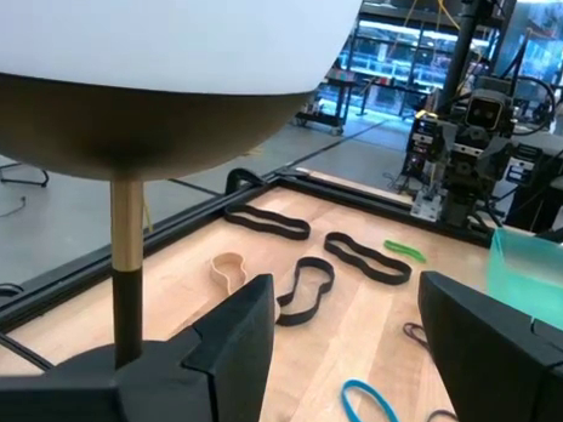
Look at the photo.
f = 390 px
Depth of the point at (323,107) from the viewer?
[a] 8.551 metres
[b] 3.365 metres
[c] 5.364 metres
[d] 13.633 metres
c
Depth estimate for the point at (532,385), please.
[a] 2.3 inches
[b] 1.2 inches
a
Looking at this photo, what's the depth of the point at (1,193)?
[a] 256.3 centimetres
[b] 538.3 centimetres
a
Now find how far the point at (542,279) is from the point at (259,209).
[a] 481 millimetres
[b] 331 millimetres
a
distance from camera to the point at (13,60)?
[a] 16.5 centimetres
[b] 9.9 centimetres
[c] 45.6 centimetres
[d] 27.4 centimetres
b
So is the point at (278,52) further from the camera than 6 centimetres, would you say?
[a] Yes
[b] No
a
